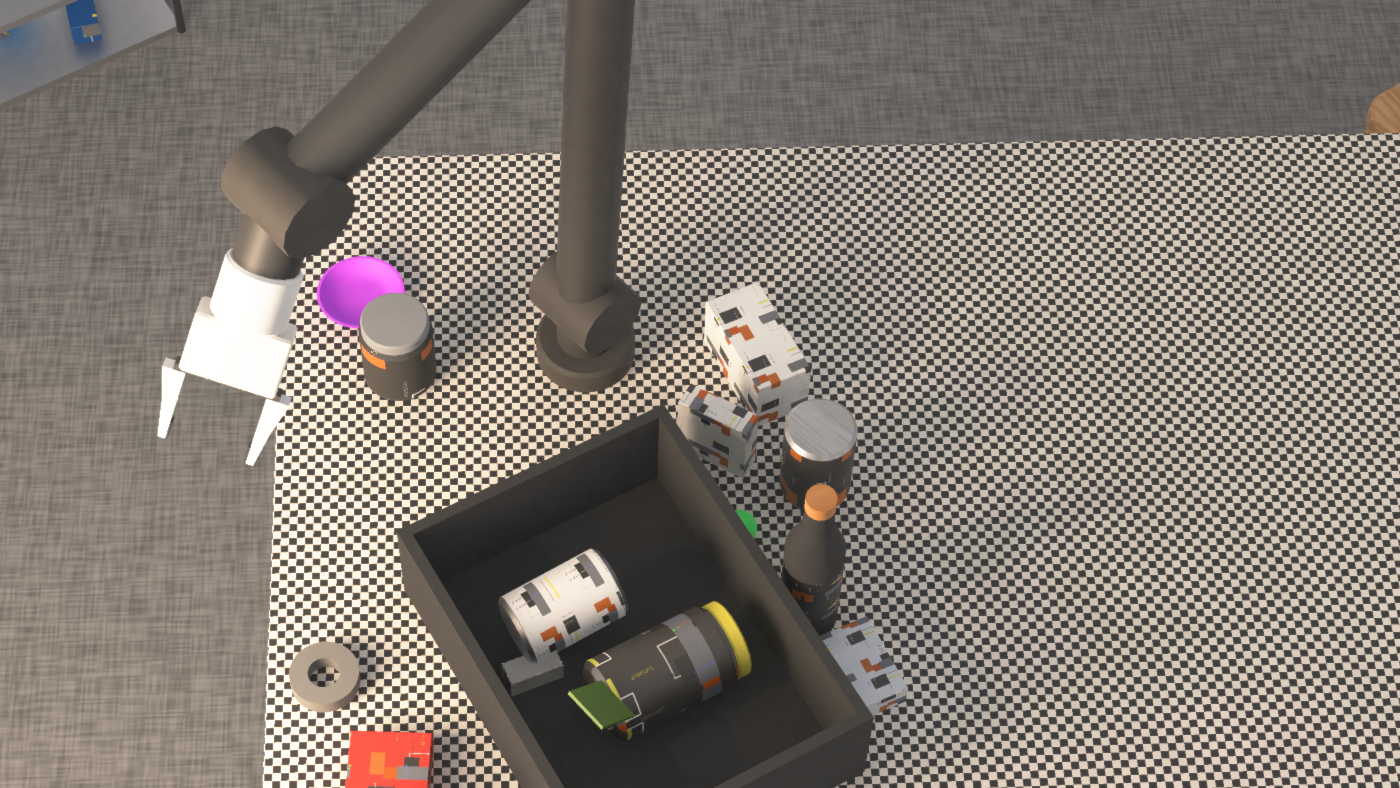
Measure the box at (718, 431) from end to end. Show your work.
True size ~ 8.8 cm
Endpoints: (678, 411), (755, 449)
Apparent size = sqrt((755 - 678)**2 + (449 - 411)**2) = 86 px
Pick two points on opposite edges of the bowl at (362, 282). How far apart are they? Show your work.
True size ~ 8.8 cm
Endpoints: (324, 312), (388, 263)
Apparent size = sqrt((388 - 324)**2 + (312 - 263)**2) = 81 px
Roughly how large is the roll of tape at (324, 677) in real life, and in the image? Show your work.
True size ~ 6.9 cm
Endpoints: (289, 677), (359, 677)
Apparent size = 359 - 289 = 70 px
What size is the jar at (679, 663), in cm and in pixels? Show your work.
True size ~ 13.8 cm
Endpoints: (616, 695), (741, 633)
Apparent size = sqrt((741 - 616)**2 + (695 - 633)**2) = 140 px
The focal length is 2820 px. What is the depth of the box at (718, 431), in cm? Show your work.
Distance from the camera = focal length * true size / apparent size = 2820 * 8.8 / 86 = 288.6 cm
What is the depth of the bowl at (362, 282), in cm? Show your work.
Distance from the camera = focal length * true size / apparent size = 2820 * 8.8 / 81 = 306.4 cm
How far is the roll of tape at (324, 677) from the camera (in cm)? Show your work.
Distance from the camera = focal length * true size / apparent size = 2820 * 6.9 / 70 = 278.0 cm
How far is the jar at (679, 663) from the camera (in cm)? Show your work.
Distance from the camera = focal length * true size / apparent size = 2820 * 13.8 / 140 = 278.0 cm
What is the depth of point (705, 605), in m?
2.772
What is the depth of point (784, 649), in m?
2.776
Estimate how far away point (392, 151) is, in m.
4.198
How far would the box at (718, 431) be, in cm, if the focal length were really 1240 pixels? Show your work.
Distance from the camera = focal length * true size / apparent size = 1240 * 8.8 / 86 = 126.9 cm
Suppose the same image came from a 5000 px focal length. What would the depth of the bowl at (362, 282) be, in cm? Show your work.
Distance from the camera = focal length * true size / apparent size = 5000 * 8.8 / 81 = 543.2 cm
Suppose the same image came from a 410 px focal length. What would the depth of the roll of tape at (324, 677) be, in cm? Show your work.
Distance from the camera = focal length * true size / apparent size = 410 * 6.9 / 70 = 40.4 cm
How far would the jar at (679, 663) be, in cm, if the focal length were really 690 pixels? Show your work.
Distance from the camera = focal length * true size / apparent size = 690 * 13.8 / 140 = 68.0 cm
